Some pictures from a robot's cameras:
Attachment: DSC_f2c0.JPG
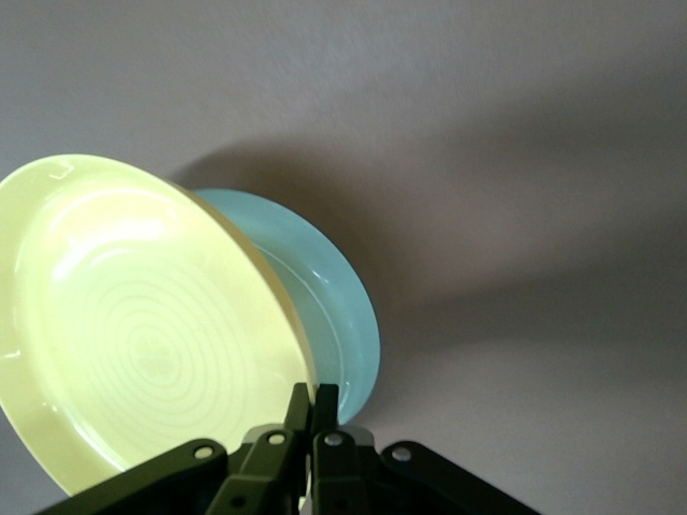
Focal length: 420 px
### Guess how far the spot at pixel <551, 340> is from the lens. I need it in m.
0.206

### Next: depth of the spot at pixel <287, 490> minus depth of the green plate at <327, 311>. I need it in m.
-0.118

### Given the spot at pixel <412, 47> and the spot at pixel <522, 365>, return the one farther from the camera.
spot at pixel <522, 365>

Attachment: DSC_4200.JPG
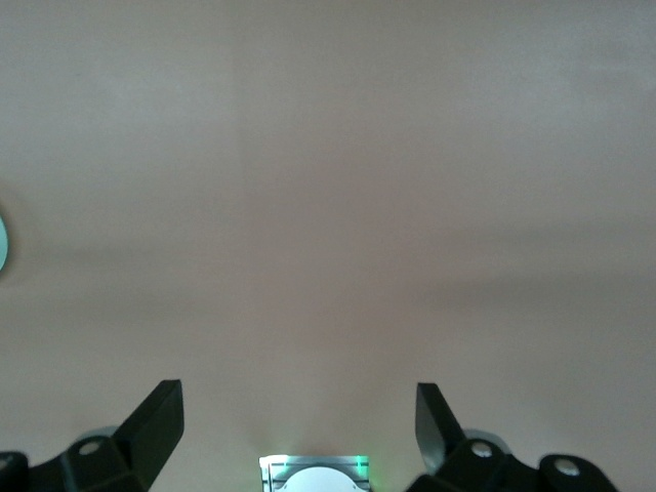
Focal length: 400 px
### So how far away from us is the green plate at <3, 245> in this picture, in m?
0.616

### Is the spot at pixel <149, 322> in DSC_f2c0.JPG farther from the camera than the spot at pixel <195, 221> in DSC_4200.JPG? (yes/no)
No

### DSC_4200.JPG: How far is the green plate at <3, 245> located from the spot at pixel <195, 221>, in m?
0.309

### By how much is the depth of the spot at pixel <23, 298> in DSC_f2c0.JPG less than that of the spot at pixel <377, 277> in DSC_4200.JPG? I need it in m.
0.406

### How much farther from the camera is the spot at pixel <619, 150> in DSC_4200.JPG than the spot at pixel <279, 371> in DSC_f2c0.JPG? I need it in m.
0.378

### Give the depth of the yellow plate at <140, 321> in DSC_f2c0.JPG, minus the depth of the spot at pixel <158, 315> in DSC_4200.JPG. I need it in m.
-0.450

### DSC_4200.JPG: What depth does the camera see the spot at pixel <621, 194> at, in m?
0.569

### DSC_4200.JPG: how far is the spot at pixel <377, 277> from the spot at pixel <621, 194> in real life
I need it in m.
0.373

